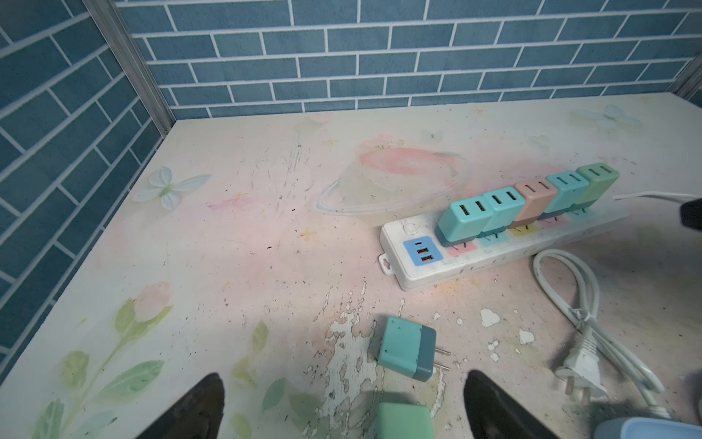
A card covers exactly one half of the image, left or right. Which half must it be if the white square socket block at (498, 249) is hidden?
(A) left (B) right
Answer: B
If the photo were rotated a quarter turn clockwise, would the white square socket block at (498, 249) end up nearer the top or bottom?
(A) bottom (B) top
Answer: A
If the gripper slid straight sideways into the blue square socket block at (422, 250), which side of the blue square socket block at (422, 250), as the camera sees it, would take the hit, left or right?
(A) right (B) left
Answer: B
